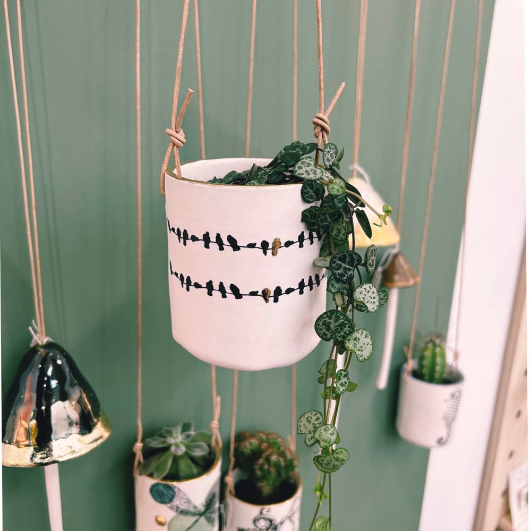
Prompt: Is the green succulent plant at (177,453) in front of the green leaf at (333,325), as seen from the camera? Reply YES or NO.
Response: NO

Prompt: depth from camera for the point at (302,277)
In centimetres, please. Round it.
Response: Depth: 43 cm.

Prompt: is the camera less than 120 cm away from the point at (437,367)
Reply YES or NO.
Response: YES

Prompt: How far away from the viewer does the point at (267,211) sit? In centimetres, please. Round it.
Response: Somewhere near 41 cm.

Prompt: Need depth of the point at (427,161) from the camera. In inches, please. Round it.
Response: Roughly 27 in.

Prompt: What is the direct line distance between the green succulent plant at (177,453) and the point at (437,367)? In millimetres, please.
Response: It comes to 282 mm.

